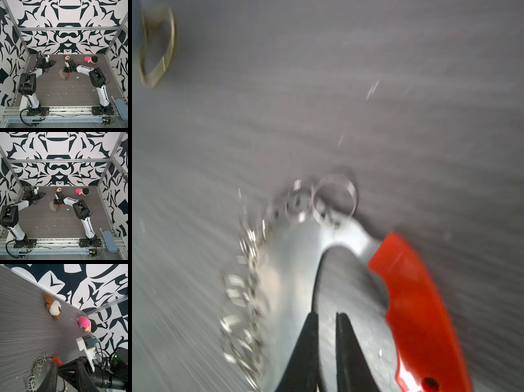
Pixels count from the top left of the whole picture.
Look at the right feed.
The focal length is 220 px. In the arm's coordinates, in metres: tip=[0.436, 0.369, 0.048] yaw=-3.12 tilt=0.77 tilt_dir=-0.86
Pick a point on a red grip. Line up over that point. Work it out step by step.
Red grip: at (418, 305)
Where the gripper would land: (351, 303)
Error right in the picture ≈ 0.035 m
Error up in the picture ≈ 0.006 m
Picture right, in the arm's axes = (cos(yaw), sin(yaw)) = (cos(-3.12), sin(-3.12)) = (-1.000, -0.022)
Picture up, in the arm's axes = (-sin(yaw), cos(yaw)) = (0.022, -1.000)
Move = error right × picture right + error up × picture up = 0.035 × (-1.000, -0.022) + 0.006 × (0.022, -1.000) = (-0.035, -0.007) m
New position = tip + move = (0.436, 0.369) + (-0.035, -0.007) = (0.401, 0.362) m
Length of the move = √((-0.035)² + (-0.007)²) = 0.036 m
Lined up before moving (within 0.02 m)? 0.036 ≥ 0.02, so no
